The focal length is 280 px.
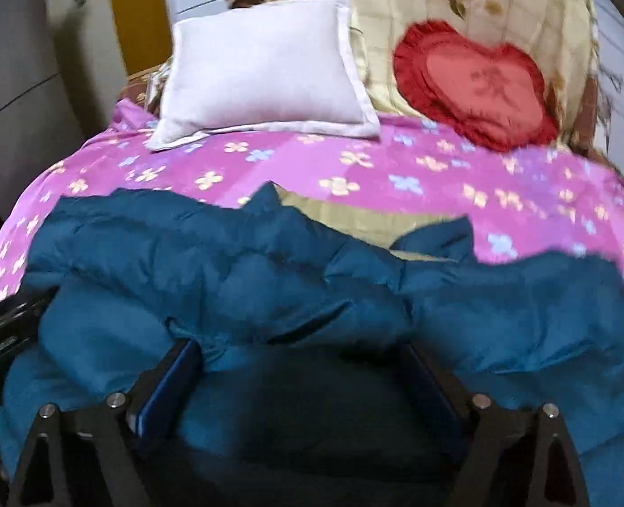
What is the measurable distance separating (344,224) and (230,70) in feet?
1.298

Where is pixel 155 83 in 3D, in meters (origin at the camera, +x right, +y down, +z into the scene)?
(-0.424, -0.481, 0.564)

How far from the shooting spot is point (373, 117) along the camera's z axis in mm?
440

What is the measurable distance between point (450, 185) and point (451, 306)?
0.239 meters

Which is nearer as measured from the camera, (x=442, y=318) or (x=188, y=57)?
(x=442, y=318)

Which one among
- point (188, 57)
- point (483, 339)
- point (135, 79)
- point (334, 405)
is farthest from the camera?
point (135, 79)

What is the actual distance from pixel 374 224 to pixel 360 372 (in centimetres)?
13.9

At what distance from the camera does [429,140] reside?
0.461 metres

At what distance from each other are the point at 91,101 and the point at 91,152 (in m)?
1.061

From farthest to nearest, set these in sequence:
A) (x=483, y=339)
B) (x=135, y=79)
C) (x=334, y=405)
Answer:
1. (x=135, y=79)
2. (x=483, y=339)
3. (x=334, y=405)

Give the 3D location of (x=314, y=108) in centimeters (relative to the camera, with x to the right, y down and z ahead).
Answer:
(0.7, -24.7, 42.4)

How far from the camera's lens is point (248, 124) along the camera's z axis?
431 millimetres

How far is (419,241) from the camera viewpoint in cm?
16.2

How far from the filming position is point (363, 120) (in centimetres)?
43.9

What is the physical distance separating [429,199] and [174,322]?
0.270m

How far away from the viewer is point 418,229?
0.166m

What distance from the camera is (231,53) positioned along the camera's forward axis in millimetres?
399

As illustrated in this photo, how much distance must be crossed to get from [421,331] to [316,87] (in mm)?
441

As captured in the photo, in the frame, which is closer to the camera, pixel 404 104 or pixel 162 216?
pixel 162 216

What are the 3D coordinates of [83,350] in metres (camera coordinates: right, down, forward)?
(-0.110, 0.046, 0.092)

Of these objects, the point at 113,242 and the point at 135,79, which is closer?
the point at 113,242

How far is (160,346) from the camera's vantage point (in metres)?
0.108

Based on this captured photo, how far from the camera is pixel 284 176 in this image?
0.315 metres
